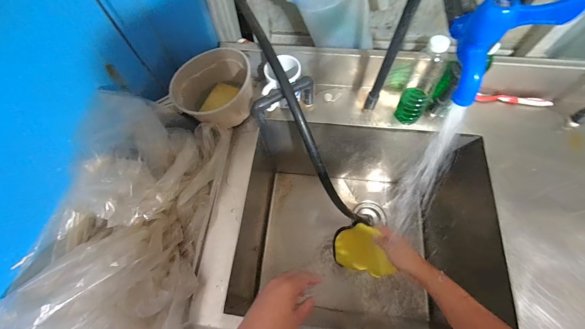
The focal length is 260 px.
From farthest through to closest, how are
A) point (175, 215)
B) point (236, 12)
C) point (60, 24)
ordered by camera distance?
1. point (236, 12)
2. point (175, 215)
3. point (60, 24)

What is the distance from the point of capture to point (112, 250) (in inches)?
15.96

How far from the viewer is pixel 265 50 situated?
0.560 m

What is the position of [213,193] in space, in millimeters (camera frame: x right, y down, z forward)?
(-173, 62, 566)

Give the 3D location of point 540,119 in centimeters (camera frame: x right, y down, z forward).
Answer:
(57.6, -10.6, 60.1)

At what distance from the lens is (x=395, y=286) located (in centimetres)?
78.7

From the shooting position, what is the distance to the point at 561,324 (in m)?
0.451

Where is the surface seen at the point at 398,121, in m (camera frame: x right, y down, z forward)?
(0.259, -0.106, 0.631)

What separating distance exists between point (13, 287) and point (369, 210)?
863mm

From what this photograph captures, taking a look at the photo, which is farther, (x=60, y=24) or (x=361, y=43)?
(x=361, y=43)

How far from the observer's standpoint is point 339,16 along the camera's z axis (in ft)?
1.741

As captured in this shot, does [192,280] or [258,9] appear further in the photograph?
[258,9]

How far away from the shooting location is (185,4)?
547 millimetres

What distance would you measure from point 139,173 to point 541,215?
782 mm

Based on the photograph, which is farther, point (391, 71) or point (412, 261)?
point (391, 71)

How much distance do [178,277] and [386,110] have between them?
57.8cm

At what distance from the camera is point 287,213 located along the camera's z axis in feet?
2.936

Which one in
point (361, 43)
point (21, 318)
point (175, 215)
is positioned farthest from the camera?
point (361, 43)

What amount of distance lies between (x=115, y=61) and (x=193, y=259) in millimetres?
408

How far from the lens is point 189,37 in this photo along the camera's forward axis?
0.600m

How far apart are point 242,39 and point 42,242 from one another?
62.4 cm

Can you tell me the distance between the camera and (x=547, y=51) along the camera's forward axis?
61.0 centimetres

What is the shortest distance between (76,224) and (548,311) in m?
0.851
